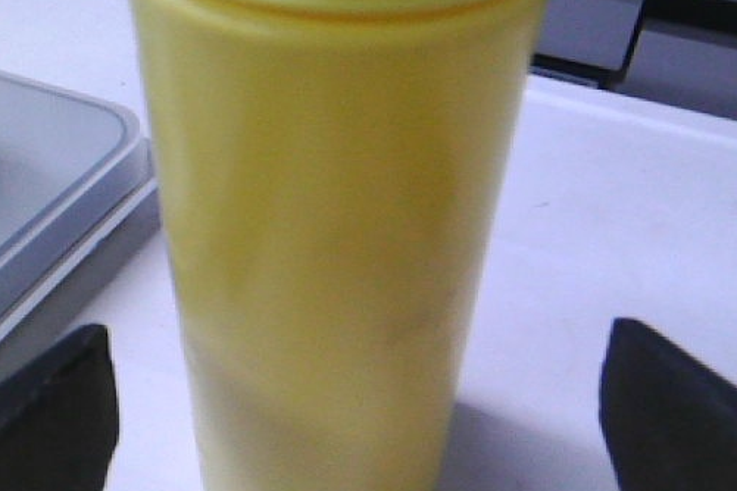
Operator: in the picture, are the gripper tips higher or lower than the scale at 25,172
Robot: Lower
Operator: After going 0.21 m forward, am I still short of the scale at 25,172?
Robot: No
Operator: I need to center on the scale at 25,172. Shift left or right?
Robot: Left
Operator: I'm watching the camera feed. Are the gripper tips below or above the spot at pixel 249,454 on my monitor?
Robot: Above
